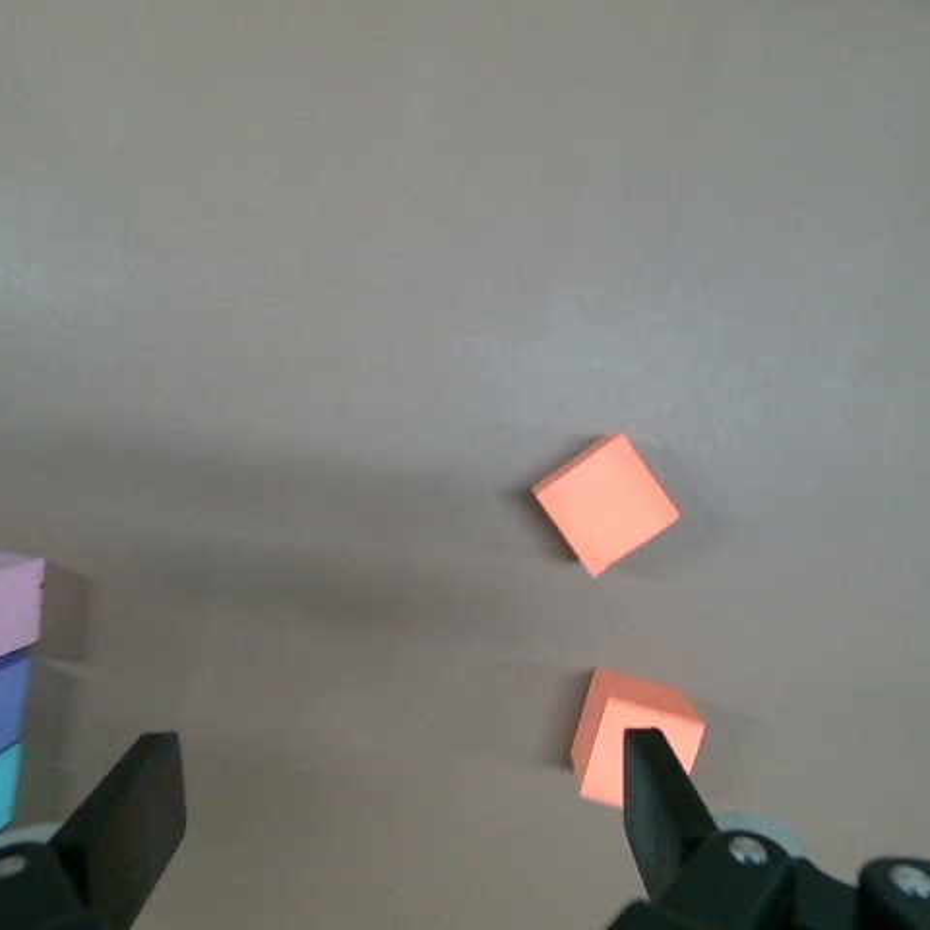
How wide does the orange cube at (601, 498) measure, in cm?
Roughly 6.2cm.
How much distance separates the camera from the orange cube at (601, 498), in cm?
Roughly 43.6cm.
